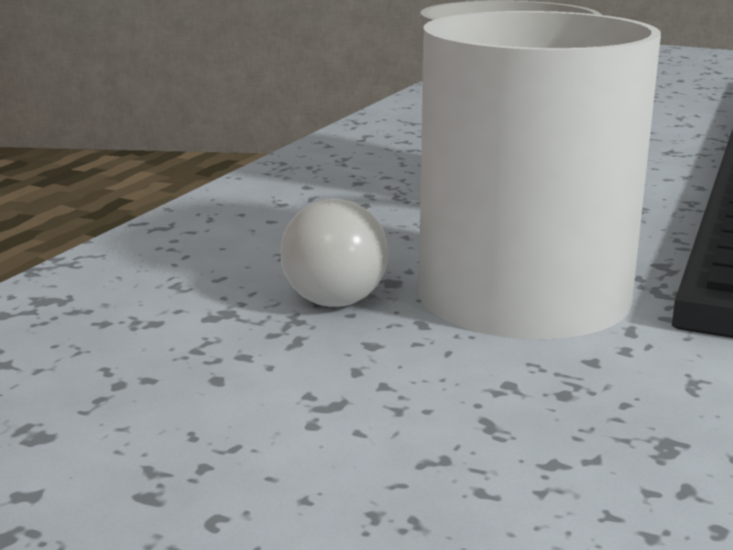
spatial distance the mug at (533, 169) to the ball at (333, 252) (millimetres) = 75
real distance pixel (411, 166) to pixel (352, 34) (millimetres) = 2829
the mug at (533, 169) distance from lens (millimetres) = 337
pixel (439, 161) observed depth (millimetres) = 357
